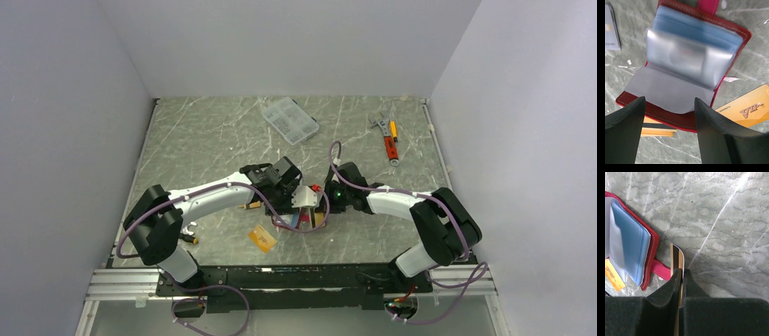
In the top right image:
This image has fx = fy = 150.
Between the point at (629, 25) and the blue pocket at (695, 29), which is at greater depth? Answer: point at (629, 25)
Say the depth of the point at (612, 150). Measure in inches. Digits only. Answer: 2.8
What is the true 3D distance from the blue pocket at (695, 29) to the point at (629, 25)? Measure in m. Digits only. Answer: 0.087
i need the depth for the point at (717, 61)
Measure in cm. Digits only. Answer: 16.3
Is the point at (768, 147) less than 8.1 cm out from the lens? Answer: yes
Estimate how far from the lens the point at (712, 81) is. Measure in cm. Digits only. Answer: 18.3
